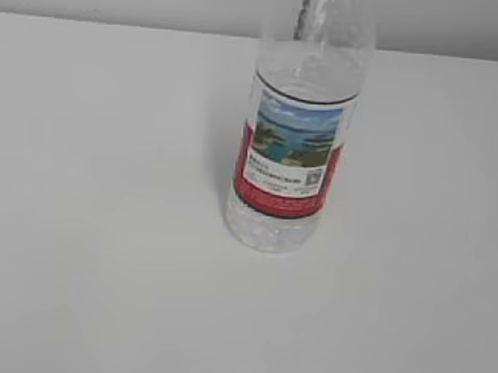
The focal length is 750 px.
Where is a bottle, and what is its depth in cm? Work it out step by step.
Position in the image: (294, 131)
Endpoints: (254, 81), (353, 109)
Apparent size = √((353 - 254)² + (109 - 81)²) = 103 px
Actual size ≈ 5.8 cm
Distance from the camera = focal length · actual size / apparent size = 750 · 5.8 / 103 = 42.2 cm
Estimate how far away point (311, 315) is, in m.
0.474
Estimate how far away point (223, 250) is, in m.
0.509
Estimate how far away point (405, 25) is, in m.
0.727
